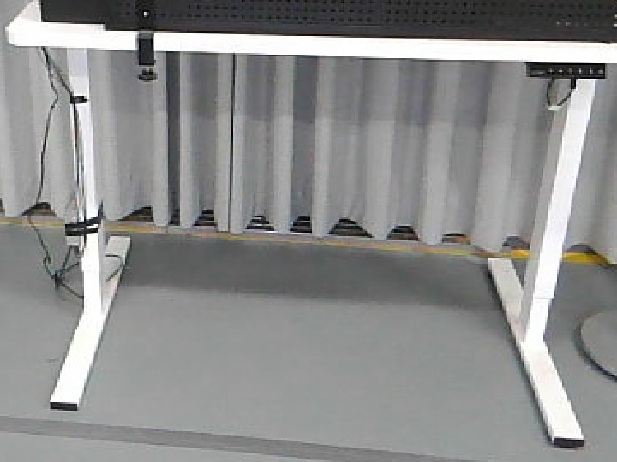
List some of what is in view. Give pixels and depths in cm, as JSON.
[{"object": "black power cable", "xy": [57, 88], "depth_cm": 228.4}]
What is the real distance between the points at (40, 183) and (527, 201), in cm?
139.7
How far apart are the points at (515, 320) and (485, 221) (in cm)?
32.8
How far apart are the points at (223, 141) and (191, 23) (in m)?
0.85
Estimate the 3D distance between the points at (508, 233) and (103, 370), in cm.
122.0
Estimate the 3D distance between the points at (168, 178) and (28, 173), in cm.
42.4
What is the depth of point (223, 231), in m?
2.46
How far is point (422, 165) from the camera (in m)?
2.30
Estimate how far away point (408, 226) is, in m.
2.40
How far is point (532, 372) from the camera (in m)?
1.89
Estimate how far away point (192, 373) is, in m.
1.94
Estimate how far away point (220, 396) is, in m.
1.92
